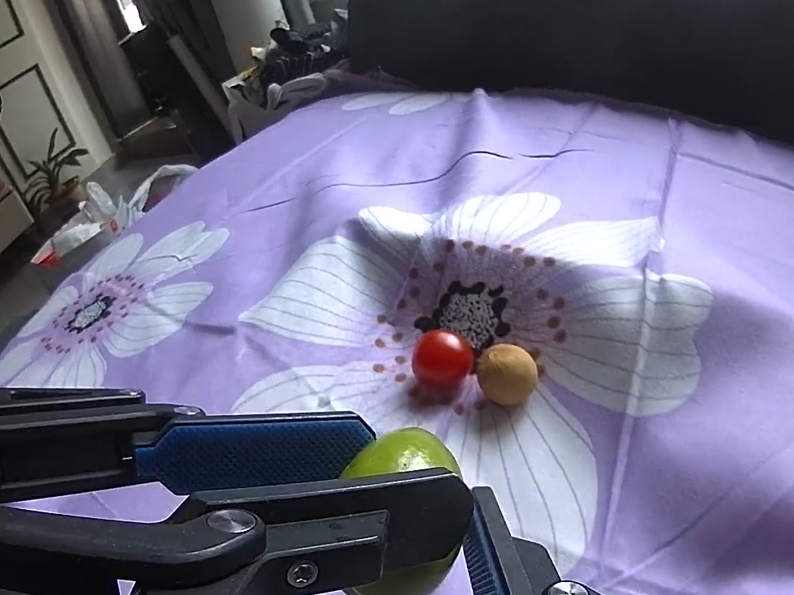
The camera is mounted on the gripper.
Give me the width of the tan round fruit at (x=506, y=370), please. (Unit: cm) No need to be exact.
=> 3 centimetres
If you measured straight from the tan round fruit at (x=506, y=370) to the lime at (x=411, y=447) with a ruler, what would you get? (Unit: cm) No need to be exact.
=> 11 centimetres
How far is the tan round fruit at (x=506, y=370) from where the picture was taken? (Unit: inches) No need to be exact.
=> 8 inches
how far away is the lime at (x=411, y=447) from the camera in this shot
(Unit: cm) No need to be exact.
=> 11 centimetres
